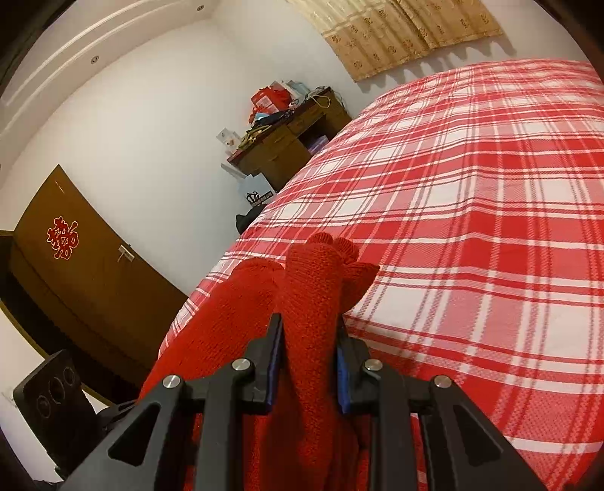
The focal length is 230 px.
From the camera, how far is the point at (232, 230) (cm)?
Somewhere near 206.8 centimeters.
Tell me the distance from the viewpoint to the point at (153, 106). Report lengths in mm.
Its depth is about 1454 millimeters.
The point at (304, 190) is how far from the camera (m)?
0.553 meters from the camera.
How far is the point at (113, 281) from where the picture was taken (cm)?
Somewhere near 128.2 centimeters.
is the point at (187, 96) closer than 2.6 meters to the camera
Yes.
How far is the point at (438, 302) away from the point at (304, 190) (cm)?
Approximately 44.8 centimeters.
